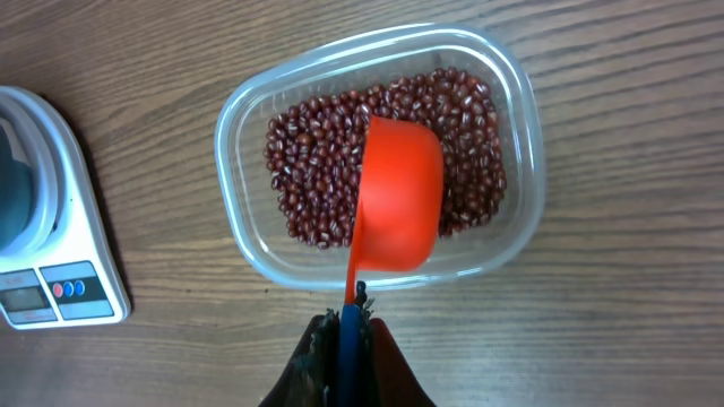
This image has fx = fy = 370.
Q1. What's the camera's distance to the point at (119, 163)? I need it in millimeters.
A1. about 312 millimeters

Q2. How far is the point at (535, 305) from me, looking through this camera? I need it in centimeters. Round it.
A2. about 23 centimeters

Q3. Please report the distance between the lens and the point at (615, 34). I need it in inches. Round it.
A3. about 8 inches

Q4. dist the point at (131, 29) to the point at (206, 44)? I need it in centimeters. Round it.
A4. about 7 centimeters

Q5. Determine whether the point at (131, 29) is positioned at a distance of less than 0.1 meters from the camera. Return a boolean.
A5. false

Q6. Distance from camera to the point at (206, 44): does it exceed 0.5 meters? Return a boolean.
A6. false

